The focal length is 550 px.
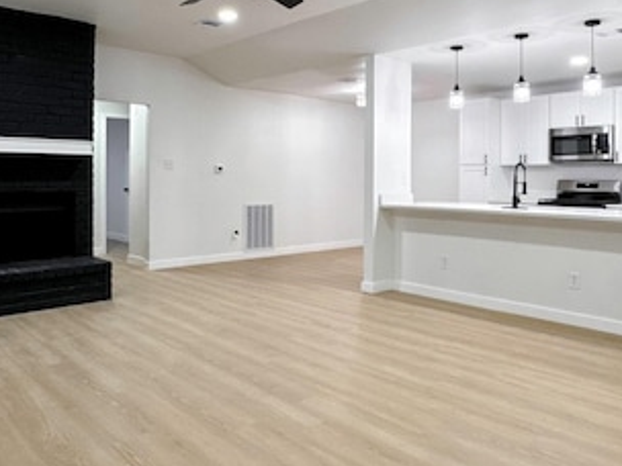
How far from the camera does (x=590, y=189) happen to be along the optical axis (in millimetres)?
7321

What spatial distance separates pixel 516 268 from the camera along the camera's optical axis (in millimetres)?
5030

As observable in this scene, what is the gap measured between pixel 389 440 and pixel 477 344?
5.59 feet

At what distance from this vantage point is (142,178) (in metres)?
7.25

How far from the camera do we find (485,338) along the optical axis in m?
4.27

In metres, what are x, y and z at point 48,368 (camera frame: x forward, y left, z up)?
(3.55, 1.66, -0.84)

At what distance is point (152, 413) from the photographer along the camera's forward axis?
9.56 ft

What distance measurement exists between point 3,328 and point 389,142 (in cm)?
399

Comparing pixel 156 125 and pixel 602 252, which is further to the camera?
pixel 156 125

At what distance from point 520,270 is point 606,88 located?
3363 mm

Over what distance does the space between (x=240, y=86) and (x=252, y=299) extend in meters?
3.53

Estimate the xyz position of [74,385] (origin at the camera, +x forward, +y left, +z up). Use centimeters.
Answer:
(329, 138, -87)

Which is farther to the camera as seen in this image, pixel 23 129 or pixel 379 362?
pixel 23 129

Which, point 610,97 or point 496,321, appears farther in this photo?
point 610,97

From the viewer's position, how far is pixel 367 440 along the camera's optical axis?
2.65 metres

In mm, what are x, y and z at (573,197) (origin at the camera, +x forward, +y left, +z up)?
(7390, -3501, 509)

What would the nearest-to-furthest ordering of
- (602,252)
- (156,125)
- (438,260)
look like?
1. (602,252)
2. (438,260)
3. (156,125)

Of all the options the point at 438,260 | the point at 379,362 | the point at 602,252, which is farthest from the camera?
the point at 438,260

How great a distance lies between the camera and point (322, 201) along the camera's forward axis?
9.18 m

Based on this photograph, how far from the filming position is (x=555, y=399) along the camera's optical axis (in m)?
3.13

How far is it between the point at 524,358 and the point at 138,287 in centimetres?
403

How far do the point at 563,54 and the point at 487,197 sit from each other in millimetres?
2639

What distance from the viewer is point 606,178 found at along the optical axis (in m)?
7.22
